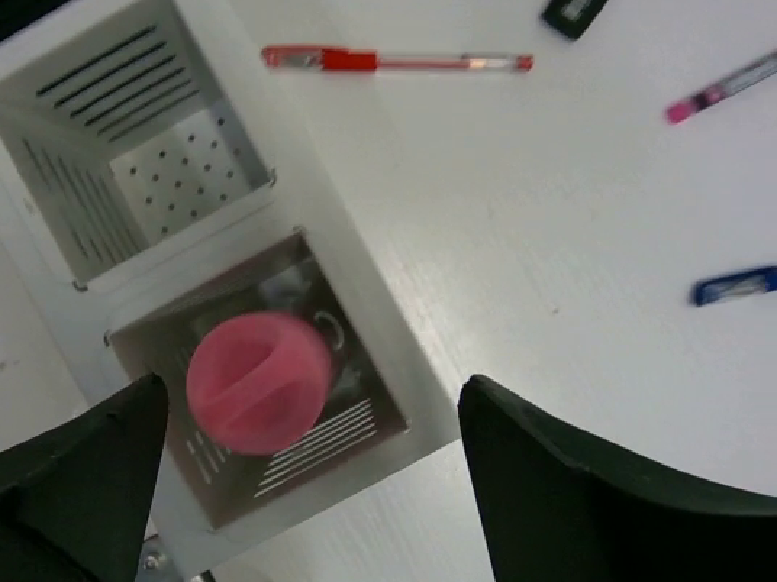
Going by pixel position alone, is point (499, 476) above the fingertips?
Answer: No.
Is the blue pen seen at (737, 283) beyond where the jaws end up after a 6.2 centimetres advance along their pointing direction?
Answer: Yes
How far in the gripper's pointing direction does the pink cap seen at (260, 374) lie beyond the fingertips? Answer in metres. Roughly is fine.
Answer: About 0.01 metres, forward only.
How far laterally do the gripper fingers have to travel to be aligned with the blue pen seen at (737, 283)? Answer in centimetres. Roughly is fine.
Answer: Roughly 23 centimetres to the right.
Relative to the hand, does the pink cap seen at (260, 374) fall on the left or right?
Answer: Left for the pink cap seen at (260, 374).
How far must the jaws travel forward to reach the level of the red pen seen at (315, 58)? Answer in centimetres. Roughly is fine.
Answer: Looks like 22 centimetres.
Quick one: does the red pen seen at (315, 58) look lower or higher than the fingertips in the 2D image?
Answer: In the 2D image, the red pen seen at (315, 58) appears higher than the fingertips.
